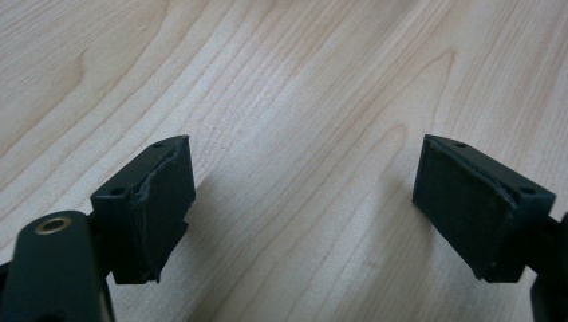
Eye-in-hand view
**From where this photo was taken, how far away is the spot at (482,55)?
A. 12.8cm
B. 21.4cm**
A

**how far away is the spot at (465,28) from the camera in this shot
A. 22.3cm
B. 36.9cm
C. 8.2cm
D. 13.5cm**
D

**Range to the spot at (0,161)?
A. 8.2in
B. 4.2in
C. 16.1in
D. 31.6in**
B

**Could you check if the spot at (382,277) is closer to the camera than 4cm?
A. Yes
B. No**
B

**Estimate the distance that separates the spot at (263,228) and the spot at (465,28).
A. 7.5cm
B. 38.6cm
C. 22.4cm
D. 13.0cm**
D

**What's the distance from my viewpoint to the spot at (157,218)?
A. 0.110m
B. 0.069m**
B

